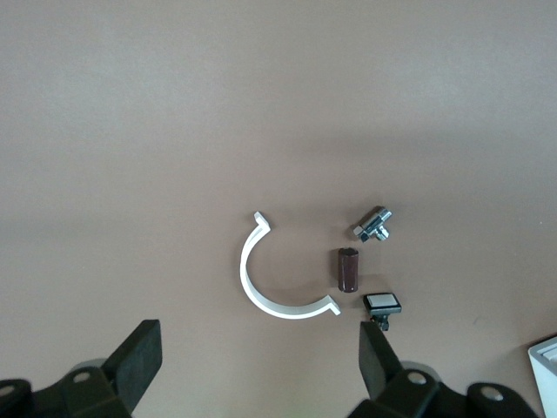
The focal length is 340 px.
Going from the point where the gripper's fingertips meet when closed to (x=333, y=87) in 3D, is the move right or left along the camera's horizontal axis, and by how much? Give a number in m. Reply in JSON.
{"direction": "right", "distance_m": 0.079}

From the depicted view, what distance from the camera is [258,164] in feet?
1.52

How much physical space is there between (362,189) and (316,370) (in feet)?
1.04

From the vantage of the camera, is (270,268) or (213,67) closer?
(213,67)

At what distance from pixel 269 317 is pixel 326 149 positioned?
0.897 ft

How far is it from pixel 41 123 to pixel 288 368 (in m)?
0.51

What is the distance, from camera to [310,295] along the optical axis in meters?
0.53

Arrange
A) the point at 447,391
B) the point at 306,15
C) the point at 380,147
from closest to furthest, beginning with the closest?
the point at 447,391, the point at 306,15, the point at 380,147

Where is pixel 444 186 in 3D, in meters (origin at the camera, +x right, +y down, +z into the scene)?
(0.238, -0.038, 0.491)

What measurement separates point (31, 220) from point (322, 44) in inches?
18.02

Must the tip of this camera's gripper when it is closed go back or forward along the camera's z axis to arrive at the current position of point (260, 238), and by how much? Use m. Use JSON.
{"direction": "forward", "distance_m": 0.330}

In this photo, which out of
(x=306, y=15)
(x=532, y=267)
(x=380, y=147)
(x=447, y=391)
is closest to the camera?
(x=447, y=391)

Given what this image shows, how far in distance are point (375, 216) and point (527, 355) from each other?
40.6cm

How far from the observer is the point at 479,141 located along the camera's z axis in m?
0.48

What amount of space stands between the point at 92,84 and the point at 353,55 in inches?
13.08

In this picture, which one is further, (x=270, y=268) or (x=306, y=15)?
(x=270, y=268)

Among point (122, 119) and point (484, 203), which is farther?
point (484, 203)

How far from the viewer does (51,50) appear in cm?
40.5

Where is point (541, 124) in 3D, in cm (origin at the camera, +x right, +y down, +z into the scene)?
(37.0, -12.5, 47.5)

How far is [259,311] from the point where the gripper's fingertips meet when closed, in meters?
0.38

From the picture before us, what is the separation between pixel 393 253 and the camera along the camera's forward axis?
51.6 centimetres

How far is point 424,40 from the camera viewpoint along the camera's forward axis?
16.99 inches

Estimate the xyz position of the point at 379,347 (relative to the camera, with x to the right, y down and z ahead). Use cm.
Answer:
(3.7, 5.1, 12.6)

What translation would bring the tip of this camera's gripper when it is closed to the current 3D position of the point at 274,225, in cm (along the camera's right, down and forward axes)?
(0.1, -4.3, 32.6)

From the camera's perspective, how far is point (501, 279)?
0.54 metres

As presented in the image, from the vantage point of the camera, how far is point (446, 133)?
0.47 meters

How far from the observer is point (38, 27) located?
0.40 metres
